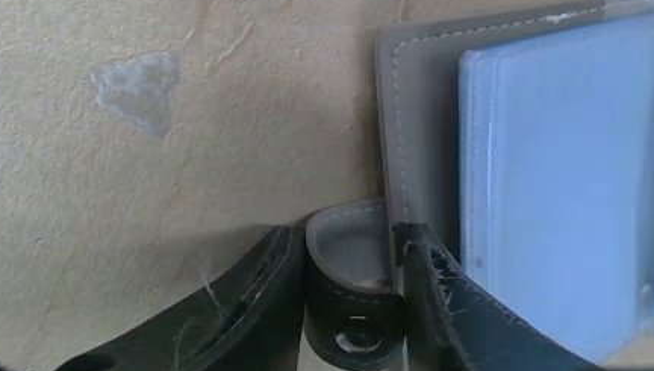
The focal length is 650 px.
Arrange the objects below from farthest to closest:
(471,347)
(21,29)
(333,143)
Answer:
(333,143)
(21,29)
(471,347)

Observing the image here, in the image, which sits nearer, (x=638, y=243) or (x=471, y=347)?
(x=471, y=347)

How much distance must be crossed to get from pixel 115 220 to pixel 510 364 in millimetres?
97

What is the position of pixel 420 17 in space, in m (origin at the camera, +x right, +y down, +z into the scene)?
(0.021, -0.037, 0.141)

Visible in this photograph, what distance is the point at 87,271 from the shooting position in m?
0.147

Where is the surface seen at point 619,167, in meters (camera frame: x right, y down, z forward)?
(0.073, -0.004, 0.156)

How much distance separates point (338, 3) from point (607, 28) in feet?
0.204

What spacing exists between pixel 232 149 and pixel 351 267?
0.041 metres

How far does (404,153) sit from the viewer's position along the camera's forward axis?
149 millimetres

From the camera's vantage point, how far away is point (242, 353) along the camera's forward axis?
84mm

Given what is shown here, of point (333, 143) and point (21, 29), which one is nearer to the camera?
point (21, 29)

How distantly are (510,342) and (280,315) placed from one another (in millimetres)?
42

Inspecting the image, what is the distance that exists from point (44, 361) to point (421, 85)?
0.339 feet

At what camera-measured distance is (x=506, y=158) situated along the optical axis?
143 mm

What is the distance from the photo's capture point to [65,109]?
0.132m

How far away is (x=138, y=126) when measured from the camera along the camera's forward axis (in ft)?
0.449

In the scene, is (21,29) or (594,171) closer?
(21,29)

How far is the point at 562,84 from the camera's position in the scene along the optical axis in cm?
14.1

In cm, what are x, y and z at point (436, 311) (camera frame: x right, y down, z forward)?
(1.6, 1.8, 9.3)

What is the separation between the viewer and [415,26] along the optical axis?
0.464ft

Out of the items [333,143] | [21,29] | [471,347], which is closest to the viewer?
[471,347]

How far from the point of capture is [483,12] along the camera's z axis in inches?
5.68

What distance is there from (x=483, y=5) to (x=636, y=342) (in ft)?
0.386
